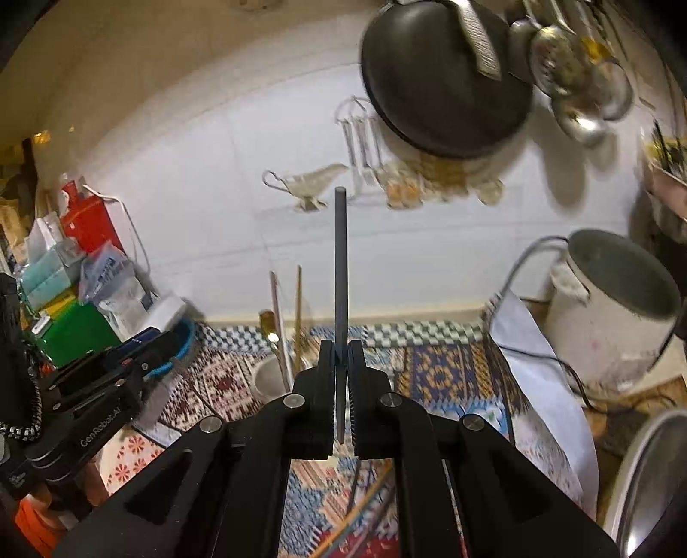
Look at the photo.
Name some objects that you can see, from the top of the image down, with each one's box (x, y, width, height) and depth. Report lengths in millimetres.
- wooden chopstick: [270, 271, 21, 121], 375 mm
- white cup: [250, 355, 58, 48], 366 mm

